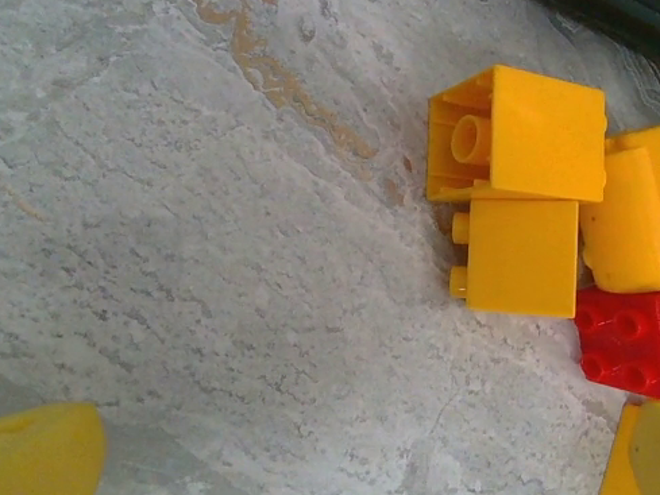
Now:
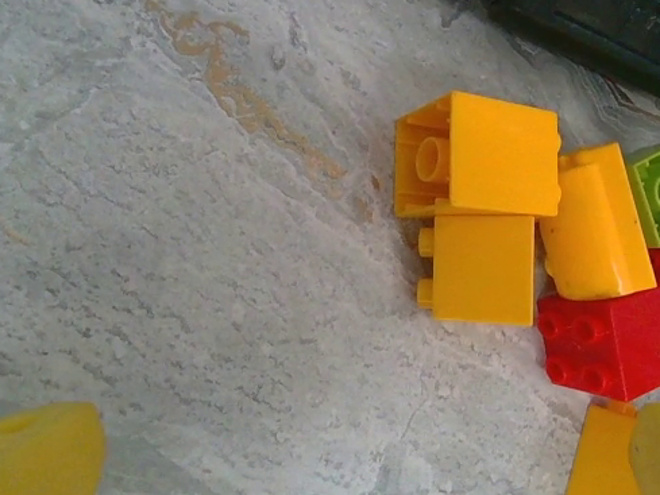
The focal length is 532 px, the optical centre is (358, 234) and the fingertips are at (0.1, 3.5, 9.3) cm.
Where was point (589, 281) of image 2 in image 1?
[632, 273]
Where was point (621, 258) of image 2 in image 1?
out of view
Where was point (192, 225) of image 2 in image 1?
[215, 204]
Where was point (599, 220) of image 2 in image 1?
[646, 208]
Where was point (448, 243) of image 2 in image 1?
[484, 229]
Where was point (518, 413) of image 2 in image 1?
[551, 410]
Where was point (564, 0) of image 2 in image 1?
out of view
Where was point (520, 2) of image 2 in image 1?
out of view
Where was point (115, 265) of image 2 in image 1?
[134, 244]
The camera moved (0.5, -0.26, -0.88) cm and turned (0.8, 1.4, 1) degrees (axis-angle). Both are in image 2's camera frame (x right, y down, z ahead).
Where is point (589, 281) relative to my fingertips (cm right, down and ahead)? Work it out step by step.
In image 1: (632, 273)
Lens distortion: small
Corrected for the turn = (632, 273) rotated by (-0.8, -1.4, -1) degrees = (617, 275)
Shift in x = 617 - 589 = 28 px
Pixels from centre = 617 - 358 = 259 px
Depth = (focal length · move right - pixels from centre · move ahead) / shift = (532 · 0.5 - 259 · (-0.88)) / 28 = (266 - (-227.92)) / 28 = 493.92 / 28 = 17.6 cm
Right of the camera = (x - centre x) · depth / focal length = (589 - 358) · 17.6 / 532 = 7.6 cm
Down from the camera = (y - centre y) · depth / focal length = (281 - 234) · 17.6 / 532 = 1.6 cm
Offset = (right, down, depth) - fingertips = (7.6, 1.6, 17.6) - (0.1, 3.5, 9.3) = (7.5, -1.9, 8.3) cm
If I closed now, would that point be between the fingertips? no
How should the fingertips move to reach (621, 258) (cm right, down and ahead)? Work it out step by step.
In image 1: out of view, so can't triangulate
Estimated depth ≈ 16.5 cm
Right of the camera = (x - centre x) · depth / focal length = (621 - 358) · 16.5 / 532 = 8.2 cm
Down from the camera = (y - centre y) · depth / focal length = (258 - 234) · 16.5 / 532 = 0.7 cm
Offset = (right, down, depth) - fingertips = (8.2, 0.7, 16.5) - (0.1, 3.5, 9.3) = (8.1, -2.8, 7.2) cm
If I closed now, would that point be between the fingertips? no
